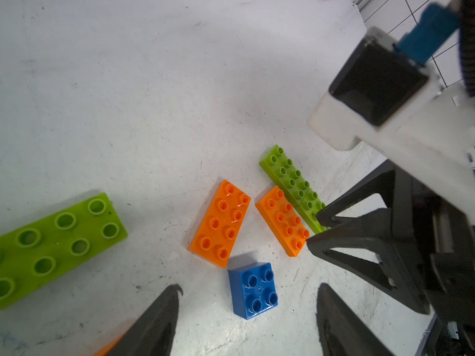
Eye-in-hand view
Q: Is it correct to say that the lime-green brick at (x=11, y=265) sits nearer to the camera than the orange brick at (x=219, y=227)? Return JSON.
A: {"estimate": "yes"}
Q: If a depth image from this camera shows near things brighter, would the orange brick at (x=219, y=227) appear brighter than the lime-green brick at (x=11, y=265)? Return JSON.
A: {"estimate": "no"}
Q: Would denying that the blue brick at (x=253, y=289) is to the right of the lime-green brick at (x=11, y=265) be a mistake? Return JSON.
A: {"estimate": "yes"}
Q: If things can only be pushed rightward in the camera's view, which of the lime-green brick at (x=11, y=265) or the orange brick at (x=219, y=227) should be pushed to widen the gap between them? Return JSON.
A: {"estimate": "the orange brick"}
